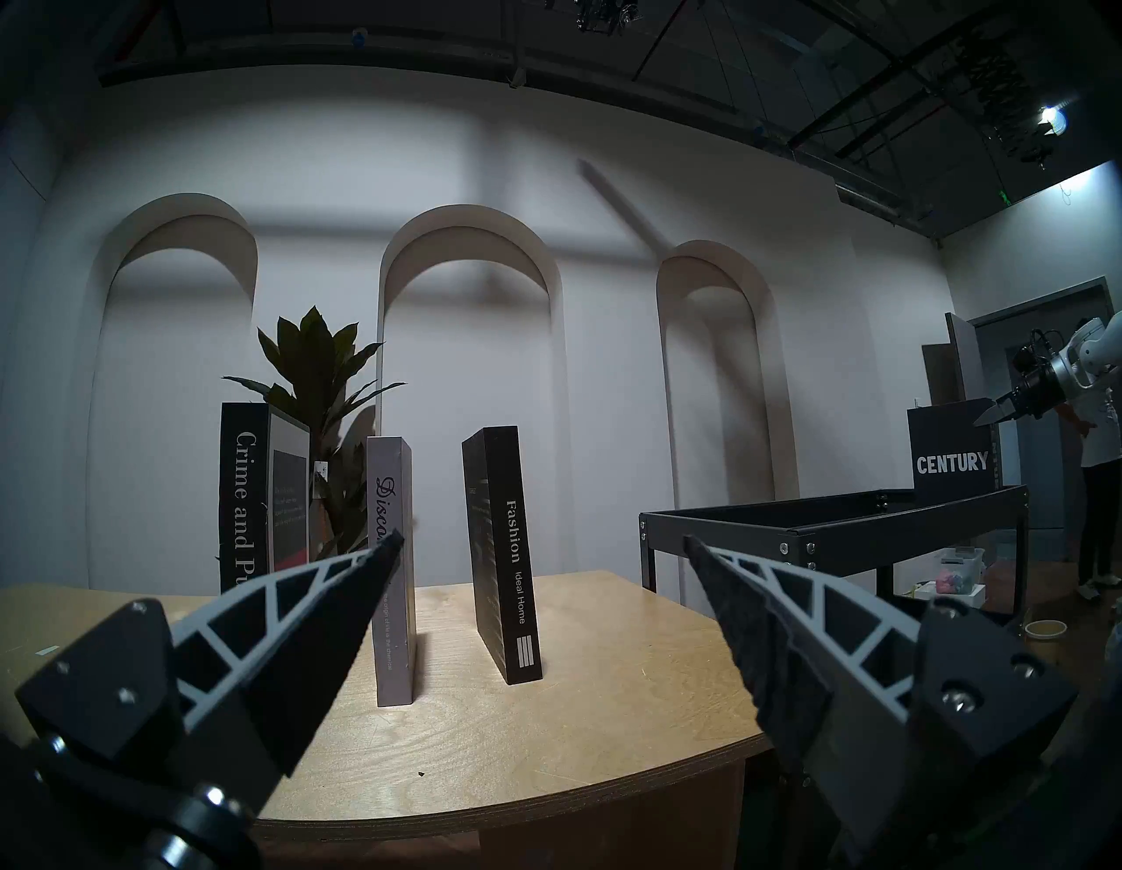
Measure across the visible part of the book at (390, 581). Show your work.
Actual size ≈ 23.9 cm
Edge pixels: (387, 436), (394, 705)
Apparent size = √((394 - 387)² + (705 - 436)²) = 269 px
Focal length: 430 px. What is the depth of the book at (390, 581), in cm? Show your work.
Distance from the camera = focal length · actual size / apparent size = 430 · 23.9 / 269 = 38.2 cm
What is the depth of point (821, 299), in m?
2.42
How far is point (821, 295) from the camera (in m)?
2.43
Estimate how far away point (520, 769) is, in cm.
26.3
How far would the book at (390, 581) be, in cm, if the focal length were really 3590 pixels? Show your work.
Distance from the camera = focal length · actual size / apparent size = 3590 · 23.9 / 269 = 319.0 cm
